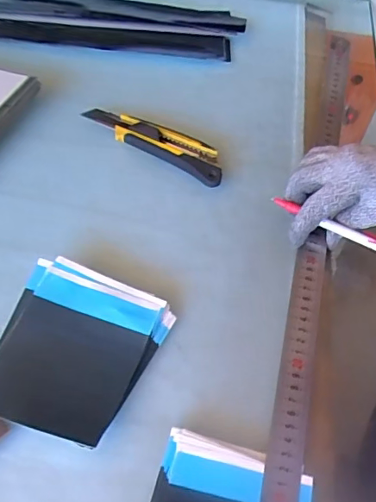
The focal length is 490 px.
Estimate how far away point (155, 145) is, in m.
0.50
